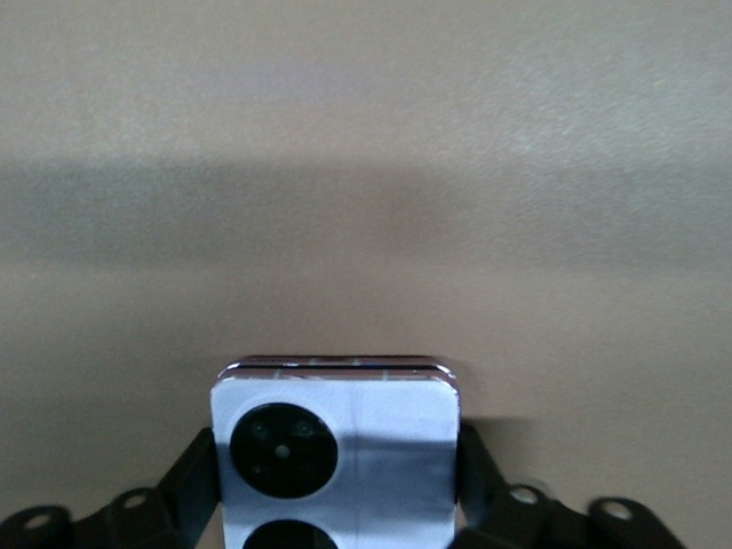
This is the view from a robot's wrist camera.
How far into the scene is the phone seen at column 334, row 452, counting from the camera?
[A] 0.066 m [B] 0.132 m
B
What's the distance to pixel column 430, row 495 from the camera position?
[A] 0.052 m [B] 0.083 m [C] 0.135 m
C
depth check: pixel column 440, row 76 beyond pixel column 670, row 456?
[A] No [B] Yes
A
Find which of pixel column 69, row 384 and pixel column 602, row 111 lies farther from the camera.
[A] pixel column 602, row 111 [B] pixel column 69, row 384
B
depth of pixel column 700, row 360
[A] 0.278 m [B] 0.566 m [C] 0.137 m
C
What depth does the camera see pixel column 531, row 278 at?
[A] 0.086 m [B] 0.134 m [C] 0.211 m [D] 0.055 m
B
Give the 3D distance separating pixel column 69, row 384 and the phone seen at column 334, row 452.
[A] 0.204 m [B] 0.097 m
B
